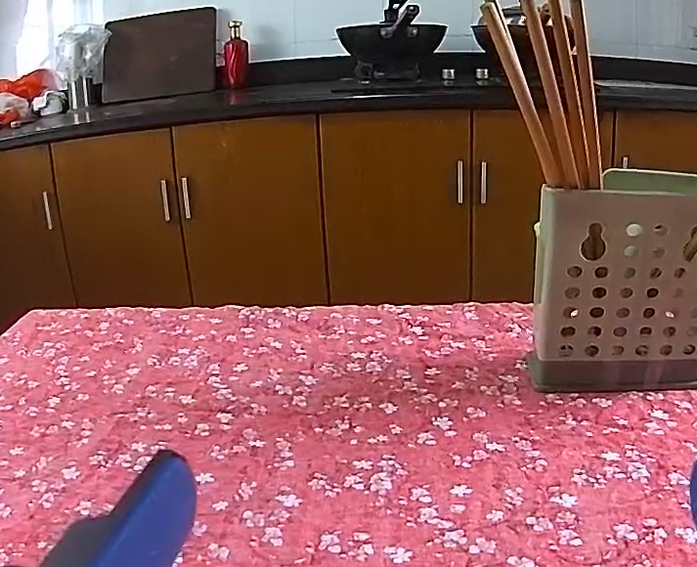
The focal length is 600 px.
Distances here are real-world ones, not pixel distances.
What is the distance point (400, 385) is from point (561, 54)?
9.82 inches

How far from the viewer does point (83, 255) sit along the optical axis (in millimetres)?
1626

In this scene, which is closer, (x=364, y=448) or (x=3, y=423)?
(x=364, y=448)

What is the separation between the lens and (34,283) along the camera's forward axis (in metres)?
1.667

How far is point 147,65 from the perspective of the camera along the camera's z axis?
1.920 meters

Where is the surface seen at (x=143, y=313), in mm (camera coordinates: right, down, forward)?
(-204, 28, 570)

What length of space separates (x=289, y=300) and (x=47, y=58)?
1.405 metres

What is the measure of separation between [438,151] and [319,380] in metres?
1.151

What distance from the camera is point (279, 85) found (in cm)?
190.1

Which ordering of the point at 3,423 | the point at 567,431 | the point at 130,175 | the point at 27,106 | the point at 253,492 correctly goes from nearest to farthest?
1. the point at 253,492
2. the point at 567,431
3. the point at 3,423
4. the point at 130,175
5. the point at 27,106

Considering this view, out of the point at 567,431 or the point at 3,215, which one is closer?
the point at 567,431

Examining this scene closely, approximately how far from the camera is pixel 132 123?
1.495 metres

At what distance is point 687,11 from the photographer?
180.3cm

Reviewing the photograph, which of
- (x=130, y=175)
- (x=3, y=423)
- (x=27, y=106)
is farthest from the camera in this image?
(x=27, y=106)

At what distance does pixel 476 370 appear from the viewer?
0.435 m

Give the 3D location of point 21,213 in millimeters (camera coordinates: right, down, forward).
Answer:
(-978, -204, 1590)

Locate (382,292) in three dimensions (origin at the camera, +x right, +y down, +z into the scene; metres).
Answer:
(0.092, 0.025, 1.631)

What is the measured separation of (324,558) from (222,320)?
307 millimetres

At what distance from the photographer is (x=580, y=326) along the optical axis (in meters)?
0.379

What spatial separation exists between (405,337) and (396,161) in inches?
42.15

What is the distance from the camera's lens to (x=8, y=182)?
1558 mm

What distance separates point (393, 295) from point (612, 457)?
4.308ft

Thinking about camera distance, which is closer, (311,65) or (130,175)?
(130,175)
